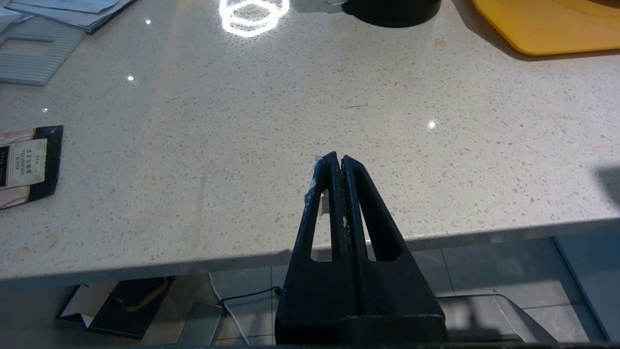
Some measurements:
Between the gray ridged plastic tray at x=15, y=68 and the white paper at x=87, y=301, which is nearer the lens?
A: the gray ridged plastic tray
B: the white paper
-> A
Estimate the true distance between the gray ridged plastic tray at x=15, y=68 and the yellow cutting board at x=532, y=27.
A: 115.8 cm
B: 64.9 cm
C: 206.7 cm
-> B
